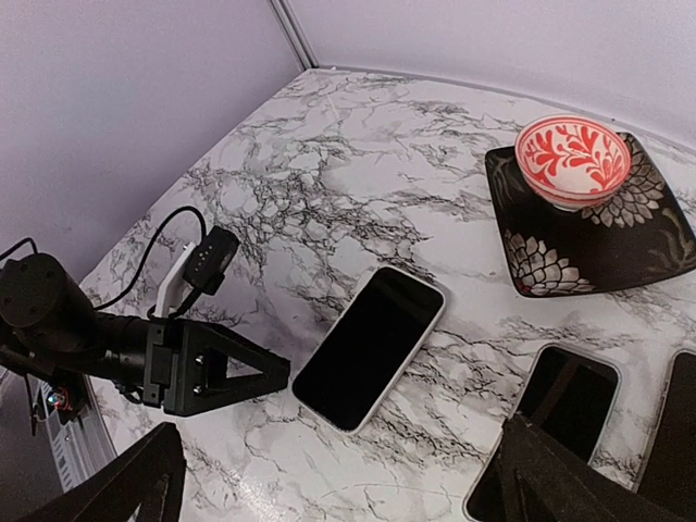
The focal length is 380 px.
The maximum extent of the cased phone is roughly one hundred fifty-two millimetres.
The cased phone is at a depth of three hundred twenty-two millimetres.
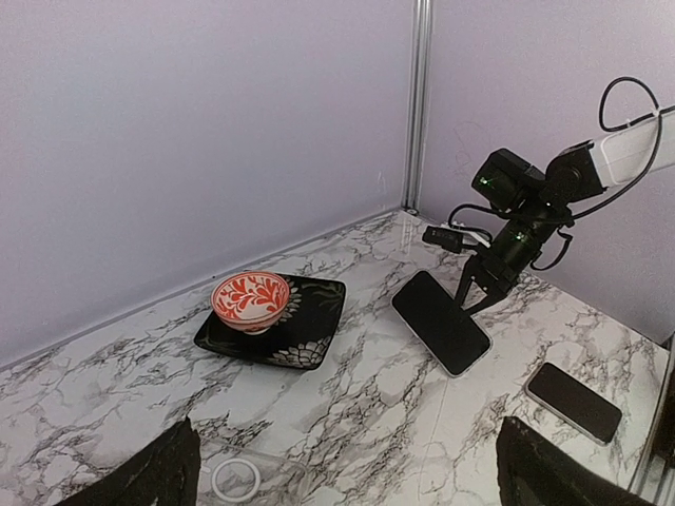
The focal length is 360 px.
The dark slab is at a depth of four hundred seventy-eight millimetres.
